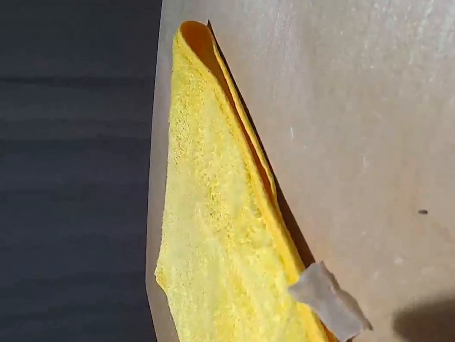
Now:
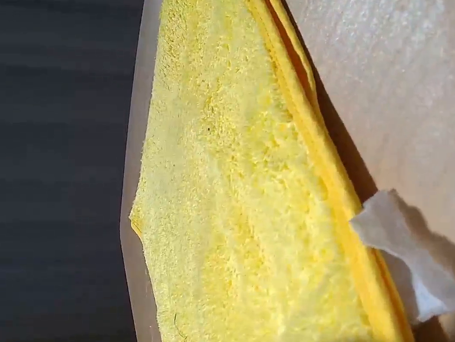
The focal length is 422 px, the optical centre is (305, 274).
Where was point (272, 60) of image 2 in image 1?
[247, 172]
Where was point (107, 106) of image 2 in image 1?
[126, 167]
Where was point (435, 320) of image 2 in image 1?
[350, 341]
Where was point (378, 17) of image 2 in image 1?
[305, 152]
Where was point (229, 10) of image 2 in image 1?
[217, 128]
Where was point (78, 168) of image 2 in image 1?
[103, 224]
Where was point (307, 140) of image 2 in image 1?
[271, 230]
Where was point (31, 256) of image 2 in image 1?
[62, 309]
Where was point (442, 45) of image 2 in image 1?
[337, 176]
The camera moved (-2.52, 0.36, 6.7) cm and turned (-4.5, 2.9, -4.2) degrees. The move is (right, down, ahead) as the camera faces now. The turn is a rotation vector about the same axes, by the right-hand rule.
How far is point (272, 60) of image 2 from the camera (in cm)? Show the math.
Match in image 1: (247, 172)
Lens distortion: too large to triangulate
Depth by eye ≈ 15.0 cm
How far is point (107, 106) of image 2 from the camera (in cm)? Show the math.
Match in image 1: (126, 167)
Lens distortion: too large to triangulate
Depth by eye ≈ 108.3 cm
